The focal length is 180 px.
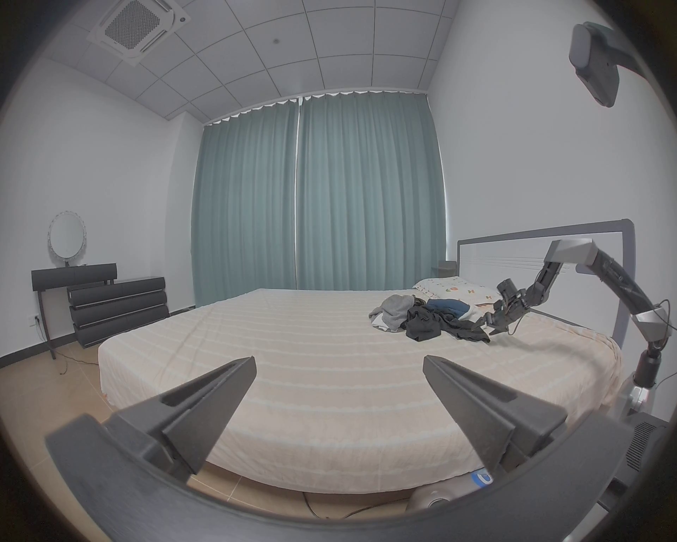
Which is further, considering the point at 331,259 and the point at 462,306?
the point at 331,259

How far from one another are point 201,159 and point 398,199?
286.7 cm

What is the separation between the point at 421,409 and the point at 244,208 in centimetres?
245.7

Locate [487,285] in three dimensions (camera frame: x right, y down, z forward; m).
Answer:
(1.099, 0.109, 1.104)

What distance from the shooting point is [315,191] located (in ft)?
6.42

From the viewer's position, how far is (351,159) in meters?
1.89

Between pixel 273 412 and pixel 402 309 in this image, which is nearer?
pixel 273 412

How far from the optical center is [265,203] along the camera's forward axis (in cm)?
202.8

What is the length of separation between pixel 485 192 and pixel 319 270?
5.693ft

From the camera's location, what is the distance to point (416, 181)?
1839mm

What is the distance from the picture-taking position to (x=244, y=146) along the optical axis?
78.96 inches

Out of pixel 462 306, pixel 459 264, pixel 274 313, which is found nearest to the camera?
pixel 462 306

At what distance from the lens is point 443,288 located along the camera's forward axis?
43.98 inches

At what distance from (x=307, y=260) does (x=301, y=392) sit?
171.4 centimetres

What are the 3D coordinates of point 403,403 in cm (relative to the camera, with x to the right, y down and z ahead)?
(14.3, 28.7, 32.9)

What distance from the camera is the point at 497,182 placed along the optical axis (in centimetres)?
94.2

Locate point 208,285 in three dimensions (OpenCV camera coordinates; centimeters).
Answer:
(-177.5, 21.1, 220.0)

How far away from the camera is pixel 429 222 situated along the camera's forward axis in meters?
1.87

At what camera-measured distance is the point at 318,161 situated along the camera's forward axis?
192.5 cm

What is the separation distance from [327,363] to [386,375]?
0.18 m

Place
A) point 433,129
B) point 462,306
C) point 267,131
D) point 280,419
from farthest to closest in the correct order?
point 267,131 > point 433,129 > point 462,306 > point 280,419

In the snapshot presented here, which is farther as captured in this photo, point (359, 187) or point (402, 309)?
point (359, 187)

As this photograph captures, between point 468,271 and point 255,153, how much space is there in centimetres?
274.7
